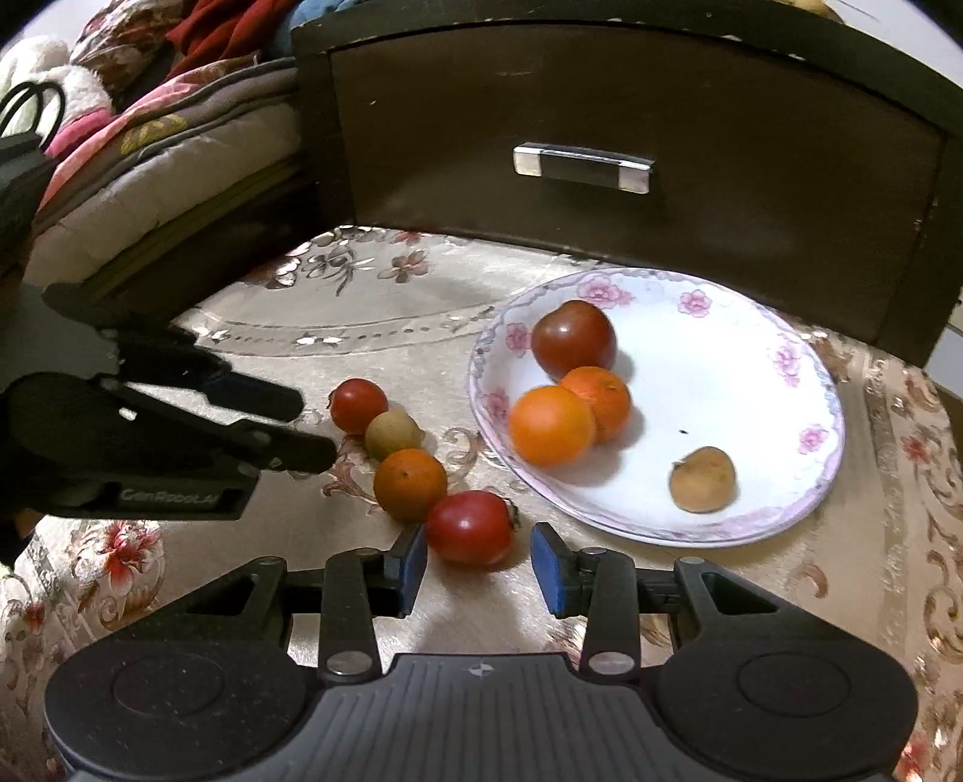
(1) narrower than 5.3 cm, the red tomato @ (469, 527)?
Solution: yes
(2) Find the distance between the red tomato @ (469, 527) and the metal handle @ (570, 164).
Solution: Approximately 22.2 cm.
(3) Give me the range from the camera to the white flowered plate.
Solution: It's 21.8 cm away.
